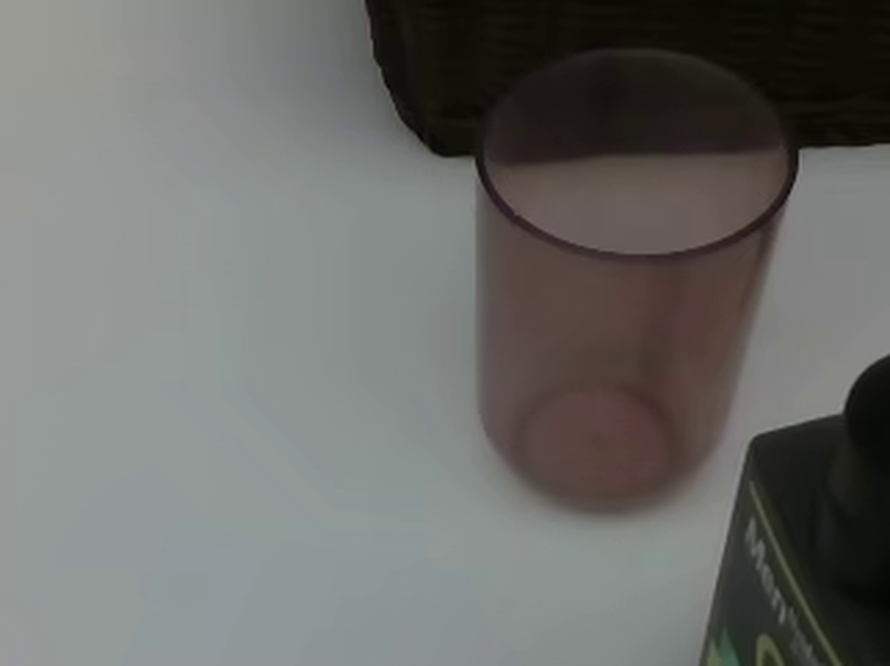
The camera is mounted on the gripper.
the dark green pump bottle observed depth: 27 cm
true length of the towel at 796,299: not in this picture
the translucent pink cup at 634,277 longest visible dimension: 11 cm
